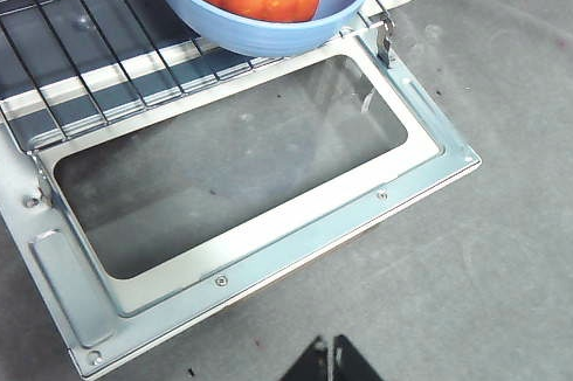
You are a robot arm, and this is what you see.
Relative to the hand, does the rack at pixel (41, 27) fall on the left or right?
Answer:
Left
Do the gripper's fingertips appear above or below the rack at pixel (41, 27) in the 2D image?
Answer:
Below
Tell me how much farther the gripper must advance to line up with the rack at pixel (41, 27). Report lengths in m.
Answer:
Approx. 0.269 meters
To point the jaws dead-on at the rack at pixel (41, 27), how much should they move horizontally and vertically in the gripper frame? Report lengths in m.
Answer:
0.191 meters to the left / 0.070 meters up
